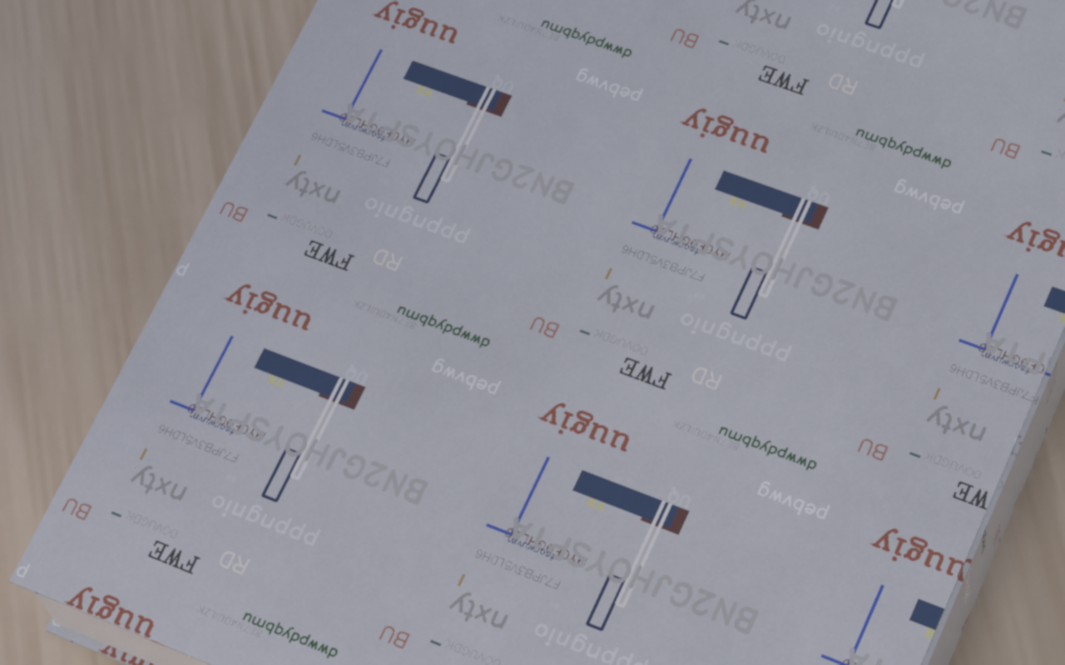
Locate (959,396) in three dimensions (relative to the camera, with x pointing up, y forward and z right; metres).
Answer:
(-0.012, 0.627, 0.080)

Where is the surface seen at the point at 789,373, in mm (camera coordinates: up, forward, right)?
(-8, 633, 48)

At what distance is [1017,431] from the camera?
0.62 meters

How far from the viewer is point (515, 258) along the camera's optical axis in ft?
2.13

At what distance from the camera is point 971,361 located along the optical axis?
63.0cm

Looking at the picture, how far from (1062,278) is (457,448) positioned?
11.8 centimetres

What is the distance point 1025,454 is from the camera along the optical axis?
63.5 cm

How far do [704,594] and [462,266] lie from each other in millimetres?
82

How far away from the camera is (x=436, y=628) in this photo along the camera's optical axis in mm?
620

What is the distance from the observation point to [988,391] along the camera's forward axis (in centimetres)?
62.7

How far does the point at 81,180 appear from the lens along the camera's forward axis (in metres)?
0.70

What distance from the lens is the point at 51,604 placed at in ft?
2.12

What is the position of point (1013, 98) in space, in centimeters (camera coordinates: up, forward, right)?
(4.5, 65.1, 9.3)

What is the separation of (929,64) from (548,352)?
0.09 metres

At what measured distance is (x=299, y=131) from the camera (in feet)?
2.18

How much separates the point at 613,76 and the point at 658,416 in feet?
0.24

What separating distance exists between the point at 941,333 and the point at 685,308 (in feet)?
0.16

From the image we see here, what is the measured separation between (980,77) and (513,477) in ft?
0.40
